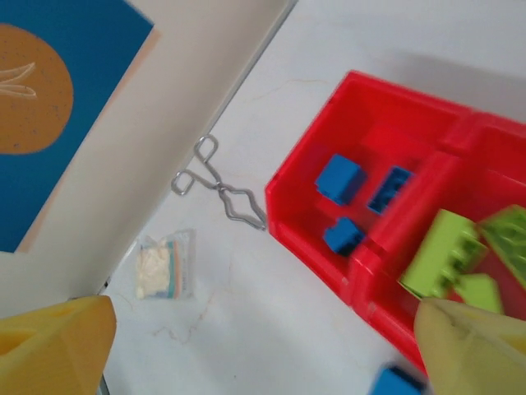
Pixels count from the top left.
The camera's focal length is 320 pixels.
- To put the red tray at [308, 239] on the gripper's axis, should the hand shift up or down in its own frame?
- Down.
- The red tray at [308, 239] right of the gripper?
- Yes.
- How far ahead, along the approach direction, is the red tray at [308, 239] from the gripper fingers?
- ~20.0 cm.
